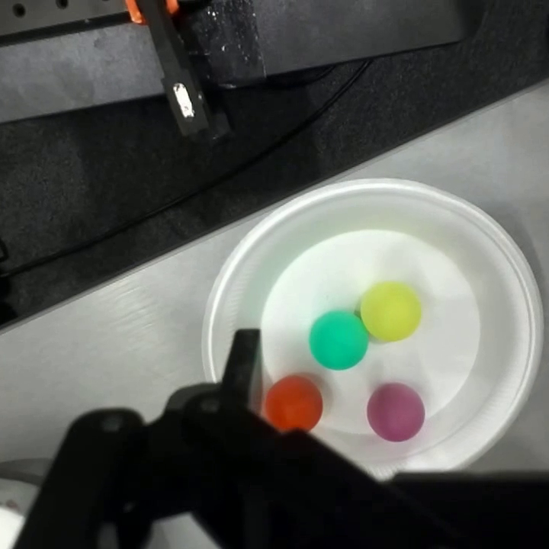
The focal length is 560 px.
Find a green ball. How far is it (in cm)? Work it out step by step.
Position in the image: (338, 334)
Edges: (333, 369), (343, 311)
Span in the image = √((343 − 333)² + (369 − 311)²) = 59 px
Physical span ≈ 3.9 cm
Distance from the camera = focal length × physical span / span in the image = 560 × 3.9 / 59 = 37.0 cm
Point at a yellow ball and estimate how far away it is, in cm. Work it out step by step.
Position in the image: (388, 303)
Edges: (360, 311), (421, 311)
Span in the image = 421 − 360 = 61 px
Physical span ≈ 3.9 cm
Distance from the camera = focal length × physical span / span in the image = 560 × 3.9 / 61 = 35.8 cm
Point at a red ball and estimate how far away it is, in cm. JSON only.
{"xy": [293, 399], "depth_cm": 37.4}
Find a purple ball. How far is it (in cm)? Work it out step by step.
Position in the image: (395, 406)
Edges: (395, 383), (395, 441)
Span in the image = 441 − 383 = 58 px
Physical span ≈ 3.8 cm
Distance from the camera = focal length × physical span / span in the image = 560 × 3.8 / 58 = 36.7 cm
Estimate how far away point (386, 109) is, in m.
1.07
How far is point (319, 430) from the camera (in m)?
0.40
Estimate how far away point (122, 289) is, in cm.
38.1
